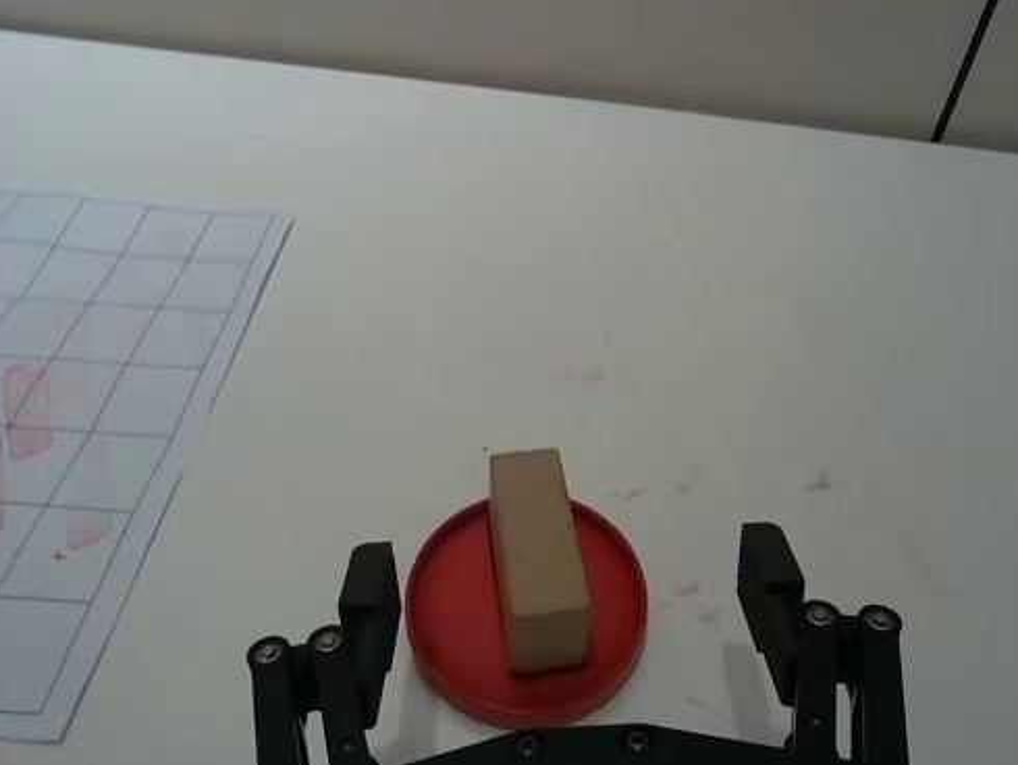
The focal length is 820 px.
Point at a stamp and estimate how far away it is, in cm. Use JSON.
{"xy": [532, 551], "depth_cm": 21.9}
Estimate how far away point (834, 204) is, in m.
0.37
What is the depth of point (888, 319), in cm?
33.1
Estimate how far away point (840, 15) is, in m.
0.38
